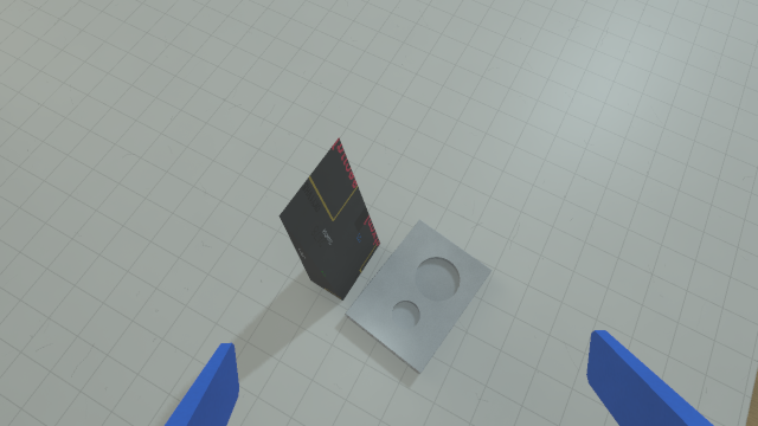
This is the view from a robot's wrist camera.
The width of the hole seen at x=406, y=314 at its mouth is 2.0 cm.
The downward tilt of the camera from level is 68 deg.
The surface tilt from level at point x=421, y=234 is 0 deg.
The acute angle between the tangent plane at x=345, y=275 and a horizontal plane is 77 deg.
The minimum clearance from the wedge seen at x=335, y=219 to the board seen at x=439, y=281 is 0.8 cm.
